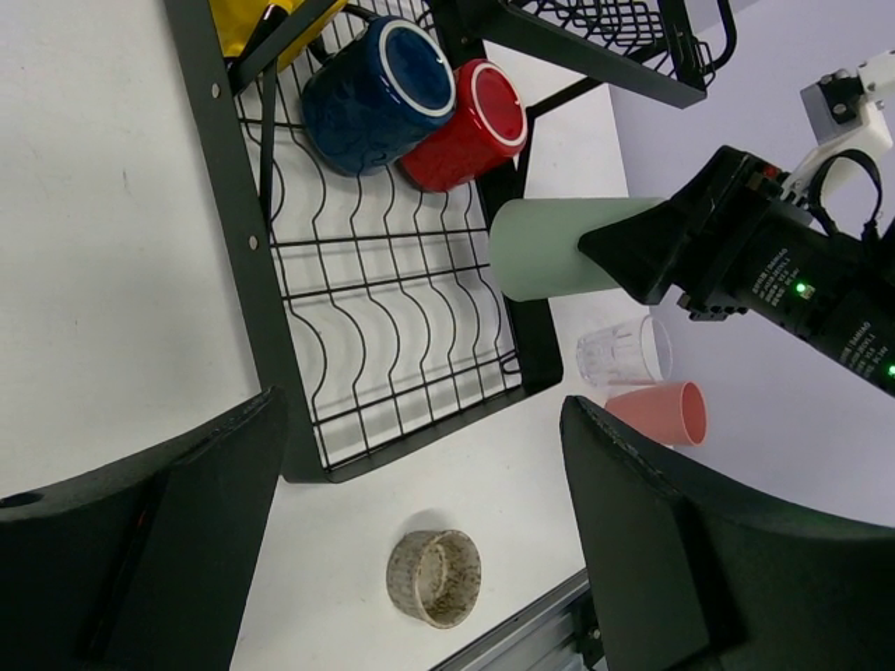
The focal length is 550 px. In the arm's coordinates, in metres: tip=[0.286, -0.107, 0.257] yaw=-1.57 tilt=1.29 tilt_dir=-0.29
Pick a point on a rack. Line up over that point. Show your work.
Rack: at (368, 292)
Going straight down, the gripper lands at: (138, 451)
Offset right in the image ≈ 0.149 m
Offset up in the image ≈ 0.139 m
Image right, in the arm's axes = (cos(yaw), sin(yaw)) = (cos(-1.57), sin(-1.57)) = (0.001, -1.000)
Image up, in the arm's axes = (-sin(yaw), cos(yaw)) = (1.000, 0.001)
Move = offset right × image right + offset up × image up = 0.149 × (0.001, -1.000) + 0.139 × (1.000, 0.001) = (0.139, -0.149) m
Goal = tip + move = (0.286, -0.107) + (0.139, -0.149) = (0.425, -0.256) m
Length of the move = √(0.139² + (-0.149)²) = 0.204 m
Lined up before moving (within 0.02 m)? 0.204 ≥ 0.02, so no
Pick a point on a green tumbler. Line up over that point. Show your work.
Green tumbler: at (539, 262)
Going straight down, the gripper lands at: (138, 451)
Offset right in the image ≈ 0.224 m
Offset up in the image ≈ 0.154 m
Image right, in the arm's axes = (cos(yaw), sin(yaw)) = (cos(-1.57), sin(-1.57)) = (0.001, -1.000)
Image up, in the arm's axes = (-sin(yaw), cos(yaw)) = (1.000, 0.001)
Move = offset right × image right + offset up × image up = 0.224 × (0.001, -1.000) + 0.154 × (1.000, 0.001) = (0.154, -0.224) m
Goal = tip + move = (0.286, -0.107) + (0.154, -0.224) = (0.440, -0.331) m
Length of the move = √(0.154² + (-0.224)²) = 0.272 m
Lined up before moving (within 0.02 m)? 0.272 ≥ 0.02, so no
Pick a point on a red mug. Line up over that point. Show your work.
Red mug: at (485, 133)
Going straight down, the gripper lands at: (138, 451)
Offset right in the image ≈ 0.177 m
Offset up in the image ≈ 0.253 m
Image right, in the arm's axes = (cos(yaw), sin(yaw)) = (cos(-1.57), sin(-1.57)) = (0.001, -1.000)
Image up, in the arm's axes = (-sin(yaw), cos(yaw)) = (1.000, 0.001)
Move = offset right × image right + offset up × image up = 0.177 × (0.001, -1.000) + 0.253 × (1.000, 0.001) = (0.253, -0.177) m
Goal = tip + move = (0.286, -0.107) + (0.253, -0.177) = (0.539, -0.284) m
Length of the move = √(0.253² + (-0.177)²) = 0.309 m
Lined up before moving (within 0.02 m)? 0.309 ≥ 0.02, so no
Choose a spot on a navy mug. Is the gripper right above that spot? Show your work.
Navy mug: at (383, 94)
Going straight down, the gripper lands at: (138, 451)
Offset right in the image ≈ 0.081 m
Offset up in the image ≈ 0.236 m
Image right, in the arm's axes = (cos(yaw), sin(yaw)) = (cos(-1.57), sin(-1.57)) = (0.001, -1.000)
Image up, in the arm's axes = (-sin(yaw), cos(yaw)) = (1.000, 0.001)
Move = offset right × image right + offset up × image up = 0.081 × (0.001, -1.000) + 0.236 × (1.000, 0.001) = (0.236, -0.081) m
Goal = tip + move = (0.286, -0.107) + (0.236, -0.081) = (0.522, -0.188) m
Length of the move = √(0.236² + (-0.081)²) = 0.250 m
Lined up (within 0.02 m)? 0.250 ≥ 0.02, so no
